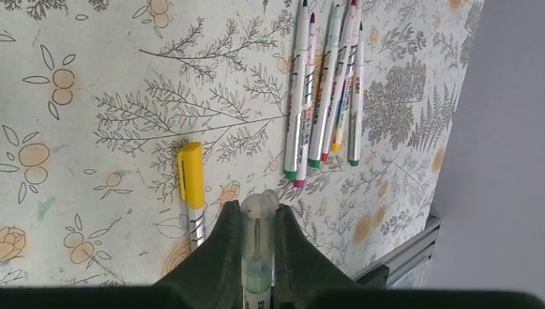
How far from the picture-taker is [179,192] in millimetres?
250

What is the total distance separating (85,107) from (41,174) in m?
0.037

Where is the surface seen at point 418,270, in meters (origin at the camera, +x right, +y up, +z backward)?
(0.254, -0.200, -0.696)

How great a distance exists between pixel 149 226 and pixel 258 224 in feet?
0.442

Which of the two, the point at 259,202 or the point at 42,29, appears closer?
the point at 259,202

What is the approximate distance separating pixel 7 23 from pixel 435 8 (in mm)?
429

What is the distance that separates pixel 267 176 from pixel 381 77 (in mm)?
173

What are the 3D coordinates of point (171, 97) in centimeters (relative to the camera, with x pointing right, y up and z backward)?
(-5.7, 3.2, -22.6)

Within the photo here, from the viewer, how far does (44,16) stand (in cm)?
16.8

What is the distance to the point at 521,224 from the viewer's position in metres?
0.621

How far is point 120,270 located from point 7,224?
71 mm

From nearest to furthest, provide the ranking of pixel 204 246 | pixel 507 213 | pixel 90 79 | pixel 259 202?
pixel 204 246, pixel 259 202, pixel 90 79, pixel 507 213

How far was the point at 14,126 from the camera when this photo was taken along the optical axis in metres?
0.171

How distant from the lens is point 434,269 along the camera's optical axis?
0.726 meters

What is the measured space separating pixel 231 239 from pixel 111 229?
0.464 ft

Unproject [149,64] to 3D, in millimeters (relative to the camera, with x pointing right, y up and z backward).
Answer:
(-64, 47, -211)

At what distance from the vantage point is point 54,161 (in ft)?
0.614

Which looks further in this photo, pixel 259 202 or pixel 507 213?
pixel 507 213

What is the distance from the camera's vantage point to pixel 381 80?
0.407 meters

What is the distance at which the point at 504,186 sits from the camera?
62.9 cm

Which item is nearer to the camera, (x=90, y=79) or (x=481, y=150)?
(x=90, y=79)

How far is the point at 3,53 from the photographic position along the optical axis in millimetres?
160

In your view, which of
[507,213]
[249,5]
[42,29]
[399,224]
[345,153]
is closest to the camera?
[42,29]
